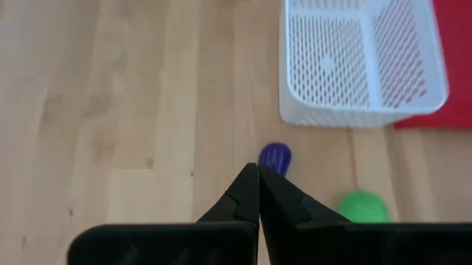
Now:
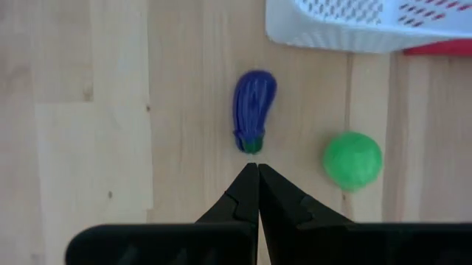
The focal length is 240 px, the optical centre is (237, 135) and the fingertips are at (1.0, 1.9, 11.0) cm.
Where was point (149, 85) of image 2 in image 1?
[194, 157]
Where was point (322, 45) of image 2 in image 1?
[323, 123]
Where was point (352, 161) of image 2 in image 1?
[361, 212]
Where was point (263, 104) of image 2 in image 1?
[281, 168]
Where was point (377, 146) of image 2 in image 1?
[381, 201]
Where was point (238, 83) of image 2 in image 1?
[261, 153]
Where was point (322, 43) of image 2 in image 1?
[322, 122]
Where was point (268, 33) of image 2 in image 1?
[282, 117]
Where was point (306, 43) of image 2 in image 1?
[310, 123]
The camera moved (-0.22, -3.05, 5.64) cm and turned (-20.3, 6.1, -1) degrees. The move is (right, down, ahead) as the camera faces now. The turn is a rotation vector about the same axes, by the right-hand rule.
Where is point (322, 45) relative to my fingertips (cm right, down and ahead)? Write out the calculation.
Same point in image 1: (323, 123)
Lens distortion: small
Without the rotation = (323, 123) rotated by (20.3, -6.1, 1) degrees = (302, 36)
Disparity in x = 302 - 322 = -20 px
Pixels from centre = 302 - 237 = 65 px
Depth = (focal length * move right - pixels from centre * move ahead) / disparity = (240 * (-0.22) - 65 * 5.64) / (-20) = (-52.8 - 366.6) / (-20) = -419.4 / (-20) = 21.0 cm
Right of the camera = (x - centre x) * depth / focal length = (322 - 237) * 21.0 / 240 = 7.4 cm
Down from the camera = (y - centre y) * depth / focal length = (45 - 135) * 21.0 / 240 = -7.9 cm
Offset = (right, down, depth) - fingertips = (7.4, -7.9, 21.0) - (1.0, 1.9, 11.0) = (6.4, -9.8, 10.0) cm
If I closed now, would that point be between the fingertips? no
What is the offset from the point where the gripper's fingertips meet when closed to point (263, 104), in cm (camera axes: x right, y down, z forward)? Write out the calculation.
Same point in image 1: (281, 168)
Lens distortion: small
Without the rotation = (281, 168) rotated by (20.3, -6.1, 1) degrees = (255, 83)
Disparity in y = 83 - 104 = -21 px
Pixels from centre = 83 - 135 = -52 px
Depth = (focal length * move down - pixels from centre * move ahead) / disparity = (240 * (-3.05) - (-52) * 5.64) / (-21) = (-732 - (-293.28)) / (-21) = -438.72 / (-21) = 20.9 cm
Right of the camera = (x - centre x) * depth / focal length = (263 - 237) * 20.9 / 240 = 2.3 cm
Down from the camera = (y - centre y) * depth / focal length = (104 - 135) * 20.9 / 240 = -2.7 cm
Offset = (right, down, depth) - fingertips = (2.3, -2.7, 20.9) - (1.0, 1.9, 11.0) = (1.3, -4.6, 9.9) cm
If I closed now, would that point be between the fingertips? no
